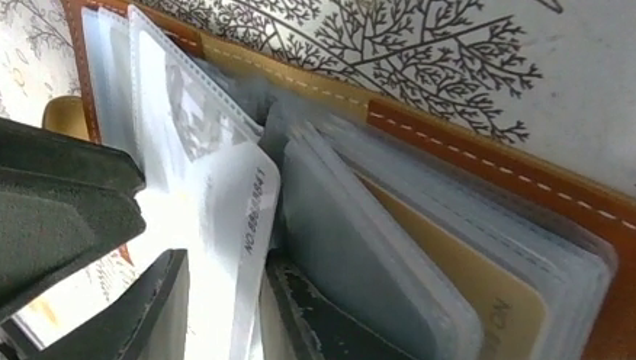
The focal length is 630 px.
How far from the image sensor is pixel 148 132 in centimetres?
15.8

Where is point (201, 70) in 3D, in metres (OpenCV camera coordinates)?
(-0.025, -0.024, 0.133)

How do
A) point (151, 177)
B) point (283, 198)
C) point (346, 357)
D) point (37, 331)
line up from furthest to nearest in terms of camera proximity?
1. point (37, 331)
2. point (151, 177)
3. point (283, 198)
4. point (346, 357)

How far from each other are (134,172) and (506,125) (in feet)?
0.345

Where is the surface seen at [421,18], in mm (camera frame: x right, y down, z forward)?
(15, -25, 100)

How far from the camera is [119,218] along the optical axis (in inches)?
5.88

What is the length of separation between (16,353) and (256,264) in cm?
41.6

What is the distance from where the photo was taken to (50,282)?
149mm

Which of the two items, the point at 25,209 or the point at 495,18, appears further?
the point at 25,209

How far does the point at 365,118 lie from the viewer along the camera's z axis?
117 millimetres

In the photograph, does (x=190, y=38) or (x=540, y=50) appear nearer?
(x=540, y=50)

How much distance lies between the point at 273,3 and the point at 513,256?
6.2 cm

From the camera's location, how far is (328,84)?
0.119 metres

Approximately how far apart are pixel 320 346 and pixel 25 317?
1.350 feet

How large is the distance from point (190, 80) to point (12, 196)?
5.1cm

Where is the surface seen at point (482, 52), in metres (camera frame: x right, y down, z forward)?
(0.024, -0.019, 0.096)

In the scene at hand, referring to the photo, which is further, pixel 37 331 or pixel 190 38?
pixel 37 331

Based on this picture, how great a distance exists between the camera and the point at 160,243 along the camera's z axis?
0.180 m

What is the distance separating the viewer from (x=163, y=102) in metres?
0.146

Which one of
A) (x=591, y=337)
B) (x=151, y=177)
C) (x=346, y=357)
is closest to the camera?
(x=346, y=357)

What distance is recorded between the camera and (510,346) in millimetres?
98

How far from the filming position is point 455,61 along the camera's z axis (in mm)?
100
